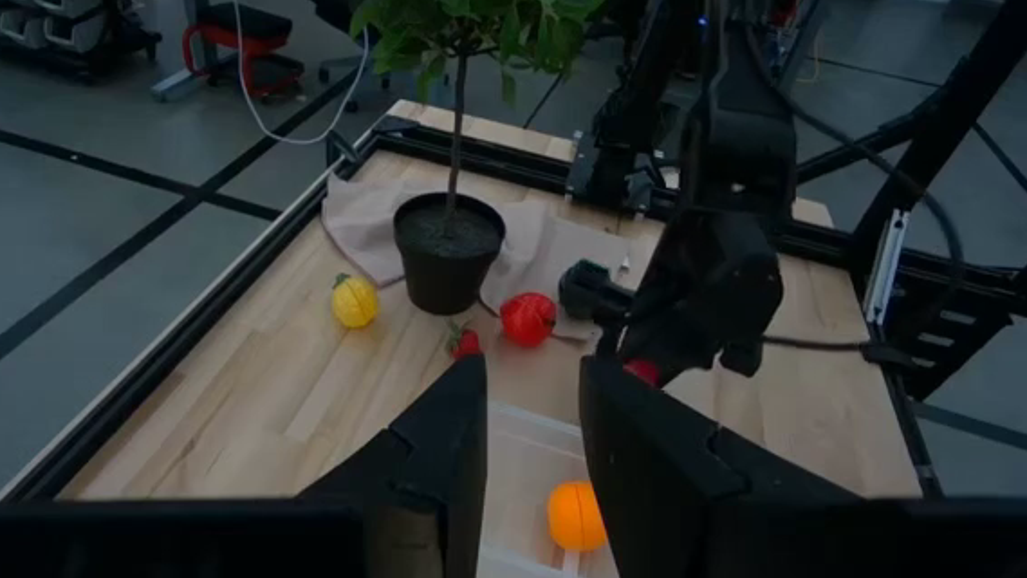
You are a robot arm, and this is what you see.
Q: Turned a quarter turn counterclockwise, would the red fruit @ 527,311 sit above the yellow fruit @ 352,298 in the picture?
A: yes
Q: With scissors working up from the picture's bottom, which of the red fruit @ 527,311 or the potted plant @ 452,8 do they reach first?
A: the red fruit
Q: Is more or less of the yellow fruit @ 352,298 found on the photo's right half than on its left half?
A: less
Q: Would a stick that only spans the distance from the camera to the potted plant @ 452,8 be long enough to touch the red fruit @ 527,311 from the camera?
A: no
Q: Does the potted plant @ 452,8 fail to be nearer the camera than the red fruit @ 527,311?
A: no
